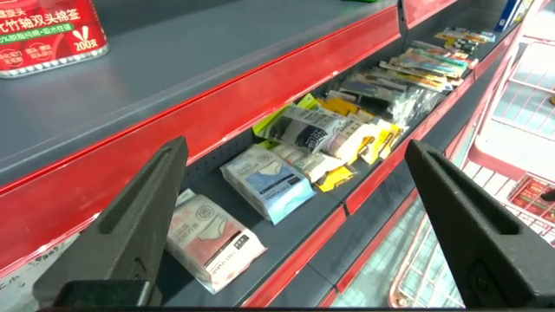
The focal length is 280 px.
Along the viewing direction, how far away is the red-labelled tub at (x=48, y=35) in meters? 0.209
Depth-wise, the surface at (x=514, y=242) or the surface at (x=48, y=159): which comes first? surface at (x=514, y=242)
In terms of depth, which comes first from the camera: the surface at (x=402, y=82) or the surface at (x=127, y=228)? surface at (x=127, y=228)
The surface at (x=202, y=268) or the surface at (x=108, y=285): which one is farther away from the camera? surface at (x=202, y=268)
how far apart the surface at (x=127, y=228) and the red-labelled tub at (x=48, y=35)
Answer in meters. 0.213
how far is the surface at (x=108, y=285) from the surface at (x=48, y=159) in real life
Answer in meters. 0.130
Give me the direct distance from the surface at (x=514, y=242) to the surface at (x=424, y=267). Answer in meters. 1.100
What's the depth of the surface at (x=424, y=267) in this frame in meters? 1.012
